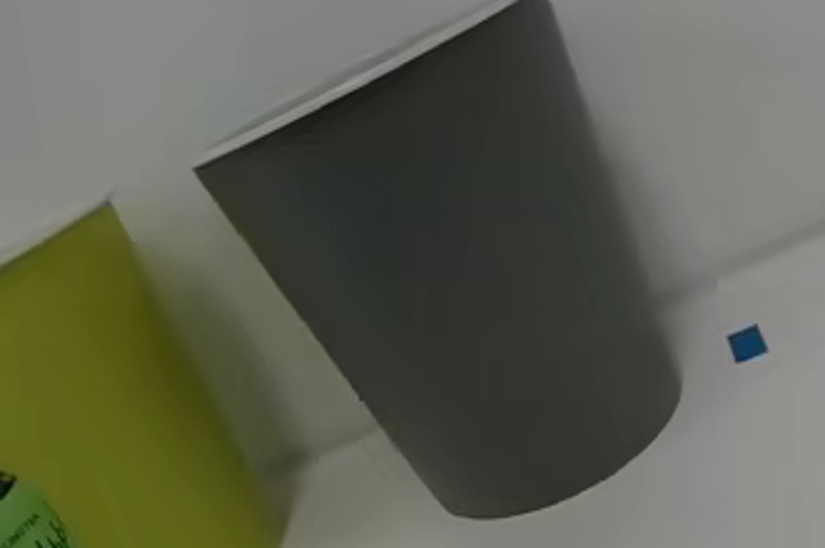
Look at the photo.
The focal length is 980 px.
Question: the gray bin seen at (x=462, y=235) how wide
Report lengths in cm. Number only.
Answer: 16.0

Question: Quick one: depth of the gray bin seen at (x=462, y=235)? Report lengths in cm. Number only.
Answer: 43.5

